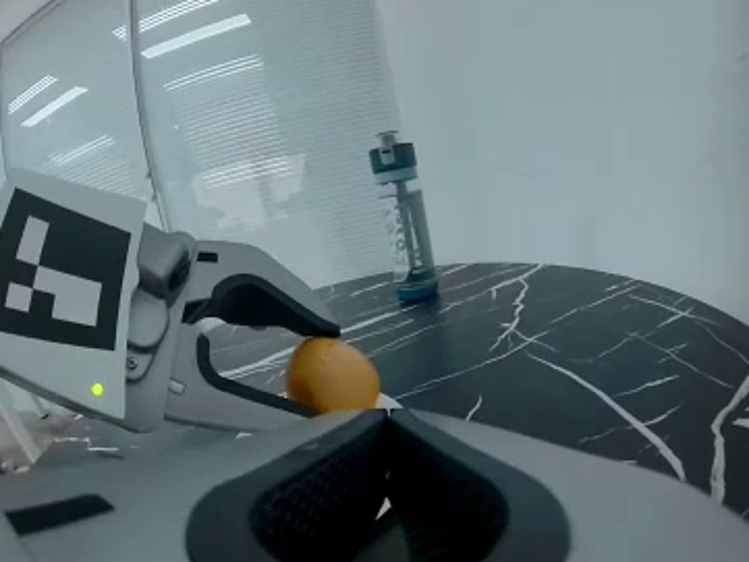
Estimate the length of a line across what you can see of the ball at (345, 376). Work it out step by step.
Actual span ≈ 6.2 cm
Endpoints: (287, 376), (378, 376)
Span in the image = 378 - 287 = 91 px
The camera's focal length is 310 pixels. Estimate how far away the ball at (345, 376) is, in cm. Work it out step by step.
Depth = focal length · actual span / span in the image = 310 · 6.2 / 91 = 21.1 cm
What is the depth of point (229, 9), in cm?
103.6
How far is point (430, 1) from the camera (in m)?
1.062
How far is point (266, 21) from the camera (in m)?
1.064
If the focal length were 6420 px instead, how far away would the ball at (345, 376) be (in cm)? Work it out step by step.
Depth = focal length · actual span / span in the image = 6420 · 6.2 / 91 = 437.4 cm
